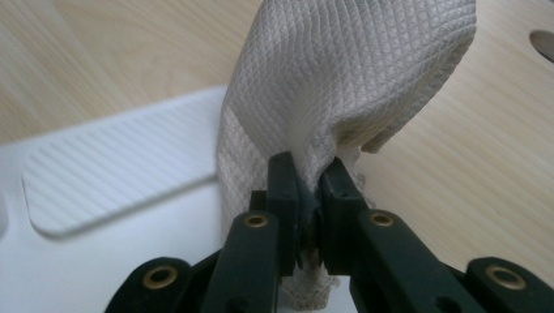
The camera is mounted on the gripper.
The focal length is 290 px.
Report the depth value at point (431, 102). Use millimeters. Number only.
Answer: 185
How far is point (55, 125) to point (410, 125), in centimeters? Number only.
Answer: 19
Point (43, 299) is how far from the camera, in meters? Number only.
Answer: 0.09
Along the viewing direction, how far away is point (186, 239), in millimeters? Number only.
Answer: 106
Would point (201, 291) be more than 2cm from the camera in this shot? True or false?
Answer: True.
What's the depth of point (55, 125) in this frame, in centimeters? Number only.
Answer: 13
